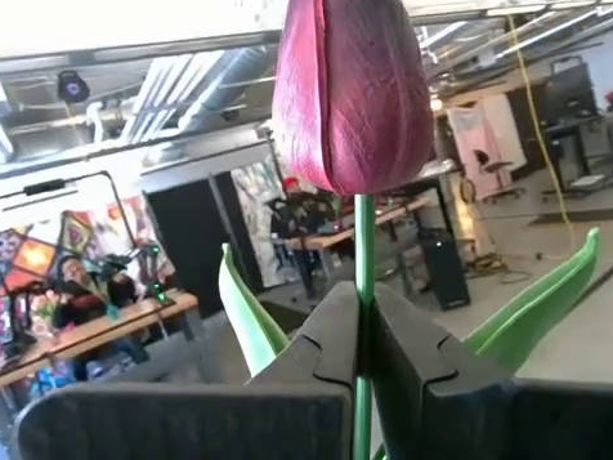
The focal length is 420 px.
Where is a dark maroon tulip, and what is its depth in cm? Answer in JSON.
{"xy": [349, 85], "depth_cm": 8.3}
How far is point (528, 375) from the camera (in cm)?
229.9
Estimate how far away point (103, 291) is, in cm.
305.0
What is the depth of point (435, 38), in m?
4.982
